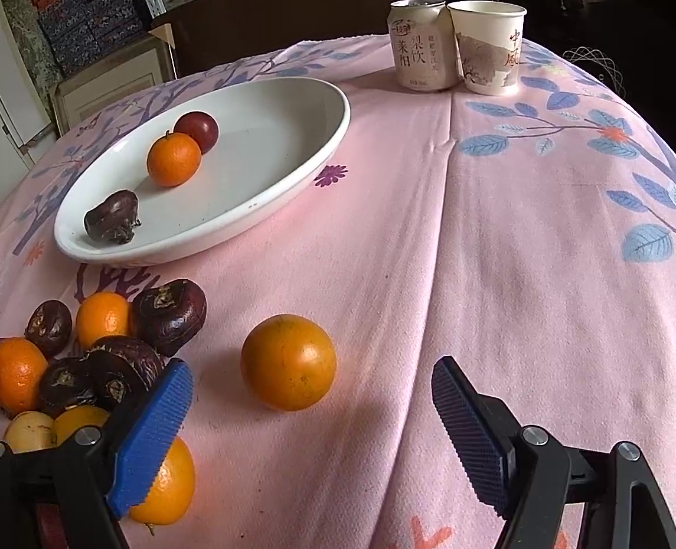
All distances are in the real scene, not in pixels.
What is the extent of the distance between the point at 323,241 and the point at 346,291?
3.8 cm

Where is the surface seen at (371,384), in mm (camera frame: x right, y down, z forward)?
(14, 44, 142)

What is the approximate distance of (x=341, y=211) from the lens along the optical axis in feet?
0.713

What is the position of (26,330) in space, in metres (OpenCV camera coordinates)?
(-0.208, 0.040, 0.176)

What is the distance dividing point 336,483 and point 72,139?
0.700 m

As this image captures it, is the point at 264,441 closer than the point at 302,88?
Yes

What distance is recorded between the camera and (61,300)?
216mm

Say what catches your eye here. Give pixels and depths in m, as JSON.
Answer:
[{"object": "lone orange", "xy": [288, 361], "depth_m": 0.123}]

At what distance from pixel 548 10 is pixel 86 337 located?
2599mm

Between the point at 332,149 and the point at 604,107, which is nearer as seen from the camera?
the point at 332,149

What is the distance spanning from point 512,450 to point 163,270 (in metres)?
0.214

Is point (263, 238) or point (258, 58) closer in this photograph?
point (263, 238)

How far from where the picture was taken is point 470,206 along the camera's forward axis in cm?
19.6

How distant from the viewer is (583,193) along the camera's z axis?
0.178 m

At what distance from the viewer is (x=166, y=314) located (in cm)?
16.2

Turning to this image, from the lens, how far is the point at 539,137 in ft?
0.736

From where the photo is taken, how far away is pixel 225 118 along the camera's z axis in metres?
0.328

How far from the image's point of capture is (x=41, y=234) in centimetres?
29.1
